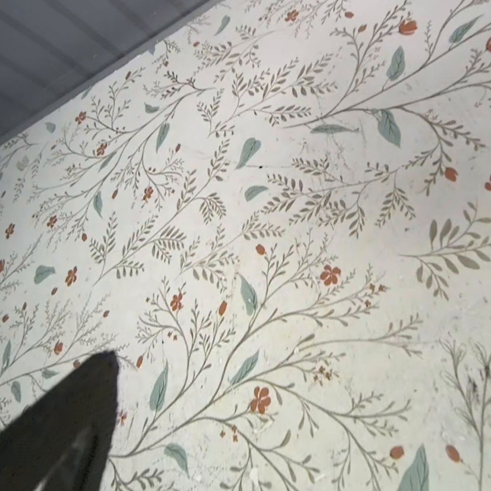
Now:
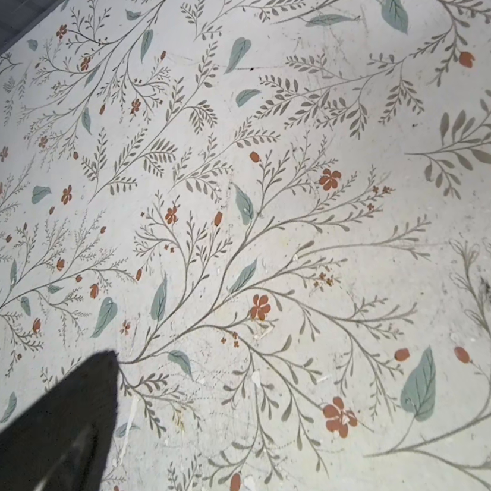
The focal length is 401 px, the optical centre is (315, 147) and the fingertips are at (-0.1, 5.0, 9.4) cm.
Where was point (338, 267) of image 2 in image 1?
[337, 362]
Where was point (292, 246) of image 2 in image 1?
[294, 339]
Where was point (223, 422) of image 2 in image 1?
out of view
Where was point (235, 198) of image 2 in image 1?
[240, 288]
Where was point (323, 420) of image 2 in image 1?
out of view
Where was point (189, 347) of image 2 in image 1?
[187, 440]
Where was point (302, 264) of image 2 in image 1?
[302, 357]
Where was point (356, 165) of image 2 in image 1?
[355, 263]
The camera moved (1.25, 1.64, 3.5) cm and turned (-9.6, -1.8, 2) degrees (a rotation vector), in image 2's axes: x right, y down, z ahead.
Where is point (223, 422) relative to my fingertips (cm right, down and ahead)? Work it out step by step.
Same point in image 1: out of view, so can't triangulate
Depth by eye ~ 25.1 cm
Right of the camera ~ -5.7 cm
Down from the camera ~ 16.2 cm
From the fingertips = (right, down, depth) - fingertips = (-5.7, 16.2, 25.1) - (-0.1, 5.0, 9.4) = (-5.6, 11.2, 15.7) cm
Between the fingers? no
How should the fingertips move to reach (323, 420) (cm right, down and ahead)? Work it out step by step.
Same point in image 1: out of view, so can't triangulate
Depth by eye ~ 22.5 cm
Right of the camera ~ 0.5 cm
Down from the camera ~ 14.4 cm
From the fingertips = (right, down, depth) - fingertips = (0.5, 14.4, 22.5) - (-0.1, 5.0, 9.4) = (0.6, 9.4, 13.1) cm
Between the fingers? no
